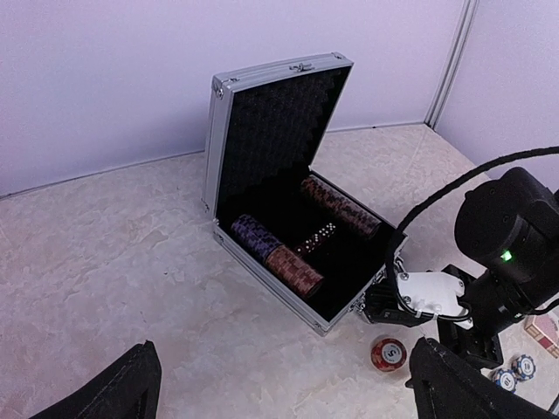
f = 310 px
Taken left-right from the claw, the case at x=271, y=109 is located 10mm to the left.
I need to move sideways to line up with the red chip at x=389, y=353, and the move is 126mm to the right.
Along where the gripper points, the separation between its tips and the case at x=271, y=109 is 287mm.
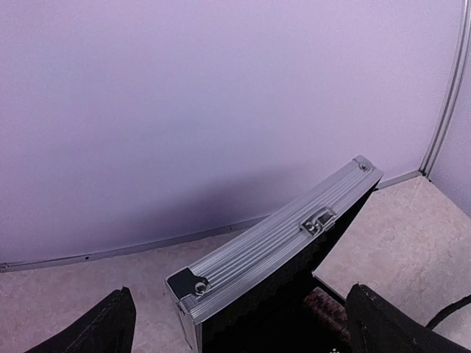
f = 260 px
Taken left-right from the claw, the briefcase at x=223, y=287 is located 8mm to the left.
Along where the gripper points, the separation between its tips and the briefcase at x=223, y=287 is 29mm.
